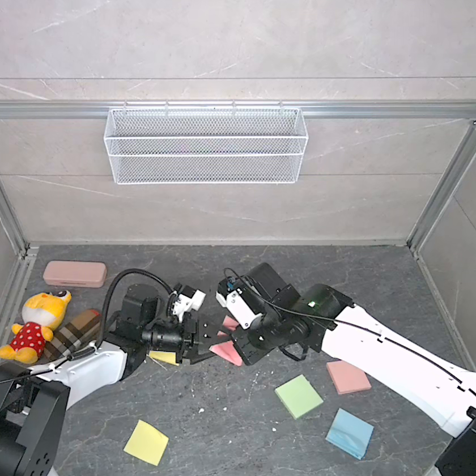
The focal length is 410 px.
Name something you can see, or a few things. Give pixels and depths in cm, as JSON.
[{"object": "torn yellow page", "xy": [146, 442], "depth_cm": 86.7}, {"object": "green memo pad", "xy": [298, 396], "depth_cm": 92.7}, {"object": "blue memo pad", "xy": [353, 434], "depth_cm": 86.6}, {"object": "pink eraser case", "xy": [89, 274], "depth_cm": 112.6}]
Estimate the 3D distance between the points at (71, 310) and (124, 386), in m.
0.264
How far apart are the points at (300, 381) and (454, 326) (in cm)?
49.5
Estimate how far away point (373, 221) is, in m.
1.217
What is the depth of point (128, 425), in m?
0.889
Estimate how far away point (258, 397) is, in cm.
93.0
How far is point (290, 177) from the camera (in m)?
0.977
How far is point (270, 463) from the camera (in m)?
0.840
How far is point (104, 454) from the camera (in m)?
0.850
